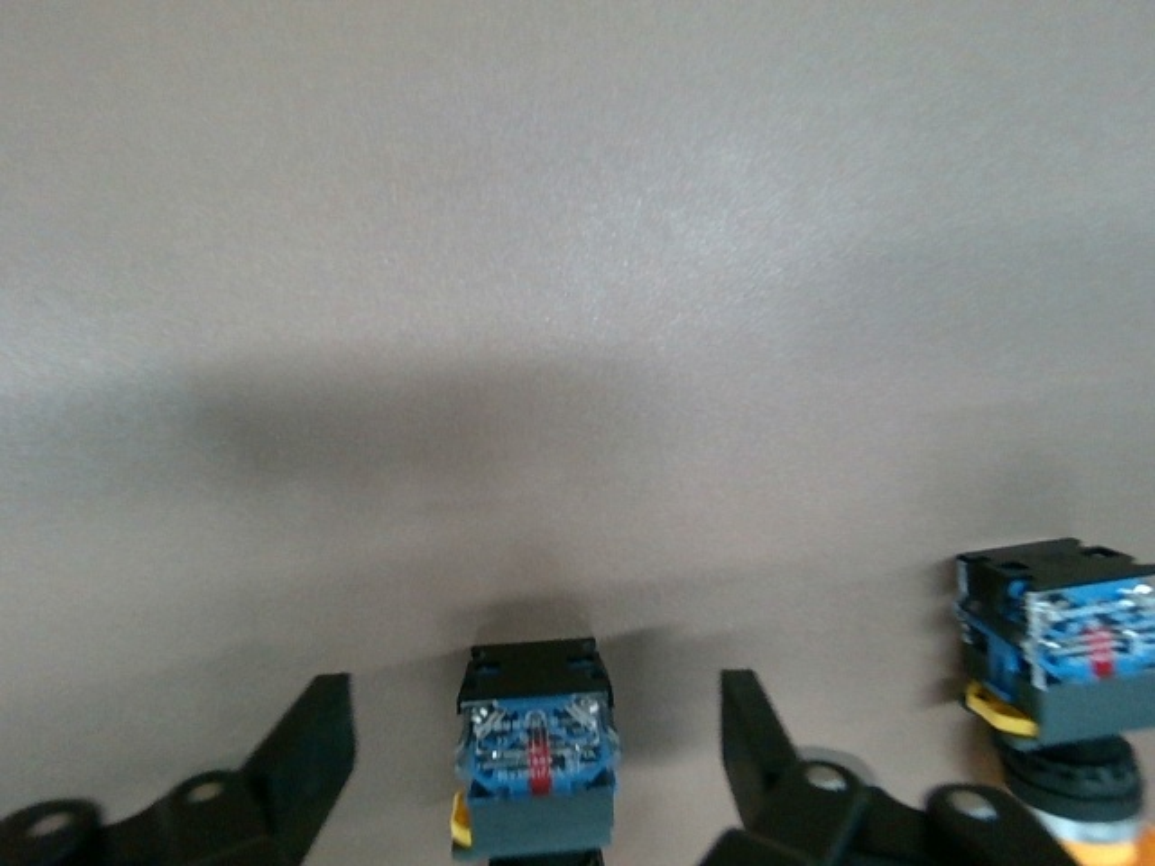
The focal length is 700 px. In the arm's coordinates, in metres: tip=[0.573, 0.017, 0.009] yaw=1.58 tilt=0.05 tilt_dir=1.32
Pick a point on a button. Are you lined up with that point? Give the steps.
Button: pixel (536, 758)
Spot straight below the gripper: (535, 690)
Gap right in the picture ≈ 0.000 m
Gap up in the picture ≈ -0.008 m
Picture right, in the arm's axes = (cos(yaw), sin(yaw)) = (cos(1.58), sin(1.58)) = (-0.009, 1.000)
Picture up, in the arm's axes = (-sin(yaw), cos(yaw)) = (-1.000, -0.009)
Move = gap right × picture right + gap up × picture up = 0.000 × (-0.009, 1.000) + (-0.008) × (-1.000, -0.009) = (0.008, 0.000) m
Target = tip + move = (0.573, 0.017) + (0.008, 0.000) = (0.581, 0.017) m
Length of the move = √(0.008² + 0.000²) = 0.008 m
Lined up (within 0.02 m)? 0.008 < 0.02, so yes
